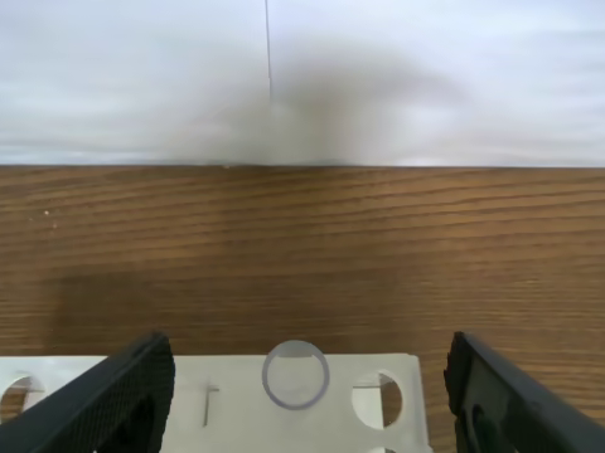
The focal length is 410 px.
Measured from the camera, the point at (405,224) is 0.28 metres away.
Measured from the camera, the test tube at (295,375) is 0.14 metres away.
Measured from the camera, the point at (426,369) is 0.24 metres away.
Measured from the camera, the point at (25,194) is 0.28 metres away.
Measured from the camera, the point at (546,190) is 0.30 metres away.
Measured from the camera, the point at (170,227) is 0.27 metres away.
